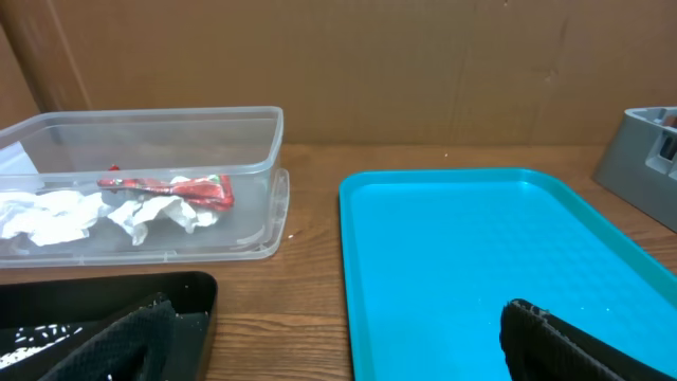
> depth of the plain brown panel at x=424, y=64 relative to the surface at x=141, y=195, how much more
8.9 inches.
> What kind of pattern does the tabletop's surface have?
A brown wood grain
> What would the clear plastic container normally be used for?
It is normally used for storing or holding things.
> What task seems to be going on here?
It looks like a gripper may be clearing or sorting crumpled scraps between containers, though it isn't holding anything visible.
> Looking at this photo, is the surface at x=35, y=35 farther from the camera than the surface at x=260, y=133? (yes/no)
Yes.
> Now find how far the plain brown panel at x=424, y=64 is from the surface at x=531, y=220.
11.4 inches.
